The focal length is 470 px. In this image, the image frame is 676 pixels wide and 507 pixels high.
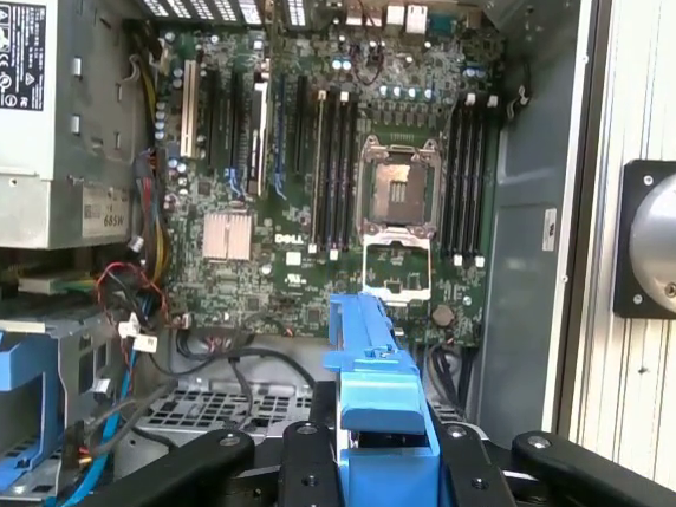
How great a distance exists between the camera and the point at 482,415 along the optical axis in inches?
17.66

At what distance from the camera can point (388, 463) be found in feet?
0.342

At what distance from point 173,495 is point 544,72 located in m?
0.388

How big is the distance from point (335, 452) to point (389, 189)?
35.4 cm

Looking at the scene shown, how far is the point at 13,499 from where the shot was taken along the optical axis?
311 millimetres

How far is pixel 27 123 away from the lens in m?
0.288

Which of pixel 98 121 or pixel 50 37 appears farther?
pixel 98 121

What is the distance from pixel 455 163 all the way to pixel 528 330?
172mm

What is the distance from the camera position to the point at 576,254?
1.004 ft

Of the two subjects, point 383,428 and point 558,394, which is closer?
point 383,428

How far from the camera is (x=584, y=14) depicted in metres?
0.298

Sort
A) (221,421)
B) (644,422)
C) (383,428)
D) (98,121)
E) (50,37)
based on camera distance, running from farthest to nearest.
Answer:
(644,422), (221,421), (98,121), (50,37), (383,428)

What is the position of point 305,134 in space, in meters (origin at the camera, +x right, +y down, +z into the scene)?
(-0.031, -0.112, 0.439)

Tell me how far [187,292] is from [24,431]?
17.5 cm

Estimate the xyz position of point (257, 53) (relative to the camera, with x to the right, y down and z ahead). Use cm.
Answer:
(-7.6, -18.6, 43.5)

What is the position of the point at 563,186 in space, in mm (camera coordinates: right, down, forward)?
(154, -46, 322)

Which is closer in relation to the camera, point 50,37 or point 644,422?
point 50,37

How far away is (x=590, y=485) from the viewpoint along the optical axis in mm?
99

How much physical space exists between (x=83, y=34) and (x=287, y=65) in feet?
0.581

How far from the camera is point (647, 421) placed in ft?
1.652

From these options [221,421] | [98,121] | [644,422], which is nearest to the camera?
[98,121]

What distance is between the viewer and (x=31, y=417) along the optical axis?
38.7cm

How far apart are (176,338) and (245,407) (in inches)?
3.77
